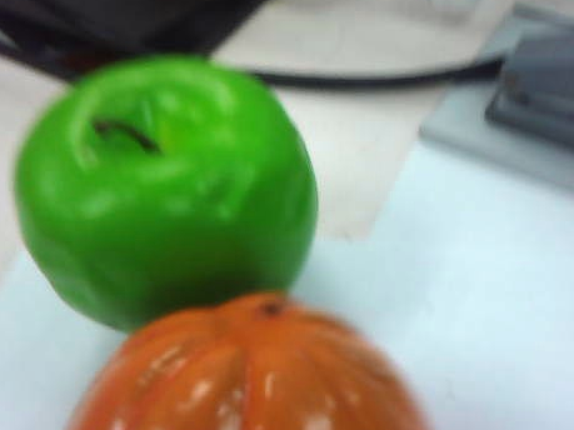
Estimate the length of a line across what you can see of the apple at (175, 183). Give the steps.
Real size ≈ 7.7 cm
Endpoints: (20, 226), (305, 149)
Size in pixels = sqrt((305 - 20)^2 + (226 - 149)^2) = 295 px
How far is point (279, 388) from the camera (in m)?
0.094
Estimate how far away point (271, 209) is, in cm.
14.4
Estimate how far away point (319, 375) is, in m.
0.096
